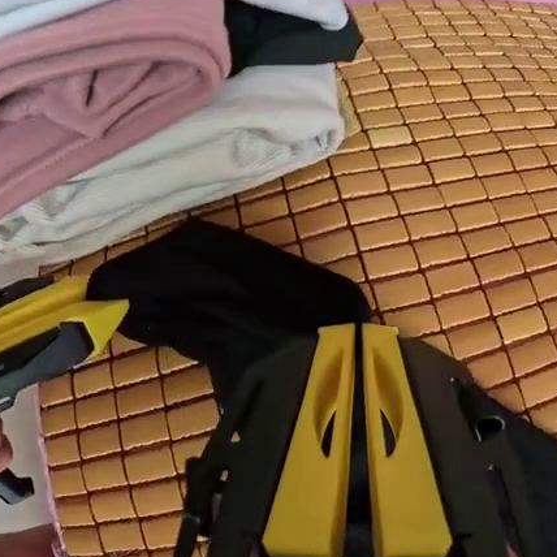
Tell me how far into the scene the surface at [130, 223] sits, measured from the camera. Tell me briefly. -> Estimated at 273 millimeters.
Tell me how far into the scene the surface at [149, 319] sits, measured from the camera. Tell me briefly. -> Estimated at 247 millimeters.
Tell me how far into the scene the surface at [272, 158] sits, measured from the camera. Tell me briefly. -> Estimated at 257 millimeters.
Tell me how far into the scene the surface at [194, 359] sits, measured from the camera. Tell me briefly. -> Estimated at 237 millimeters.
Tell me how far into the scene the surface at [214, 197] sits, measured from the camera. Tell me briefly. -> Estimated at 273 millimeters.
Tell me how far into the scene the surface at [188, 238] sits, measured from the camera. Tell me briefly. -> Estimated at 263 millimeters.
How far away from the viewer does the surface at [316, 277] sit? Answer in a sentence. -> The surface at [316, 277] sits about 234 millimeters away.
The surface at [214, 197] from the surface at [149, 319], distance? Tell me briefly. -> Roughly 99 millimeters.
